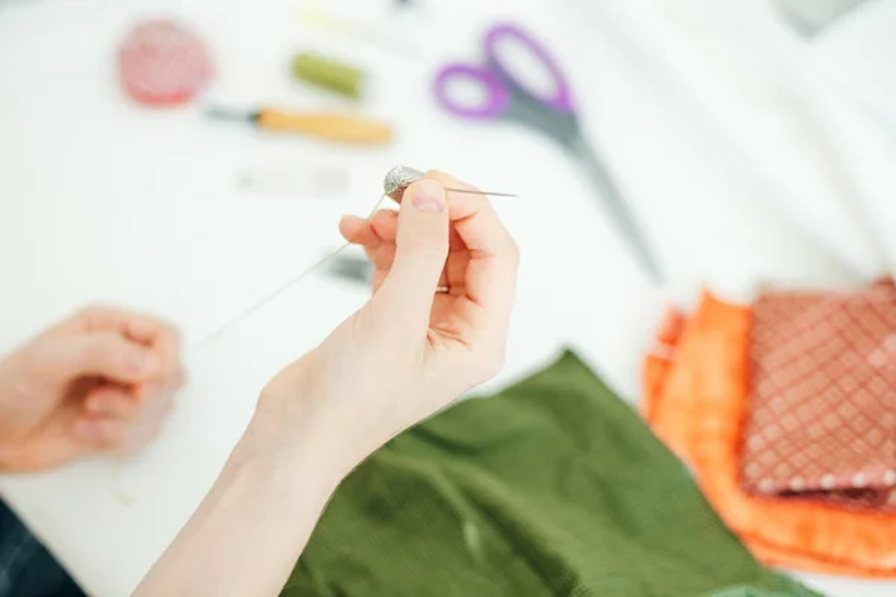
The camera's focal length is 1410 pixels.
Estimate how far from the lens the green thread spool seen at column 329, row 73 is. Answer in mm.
938 mm
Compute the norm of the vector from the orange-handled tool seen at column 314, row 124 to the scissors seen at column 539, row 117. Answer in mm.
148 mm
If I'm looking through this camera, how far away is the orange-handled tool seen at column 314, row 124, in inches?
36.1 in
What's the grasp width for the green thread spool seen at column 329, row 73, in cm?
2.0 cm
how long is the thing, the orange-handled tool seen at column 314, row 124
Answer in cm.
12.1 cm
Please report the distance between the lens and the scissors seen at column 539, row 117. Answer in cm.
92.4 cm
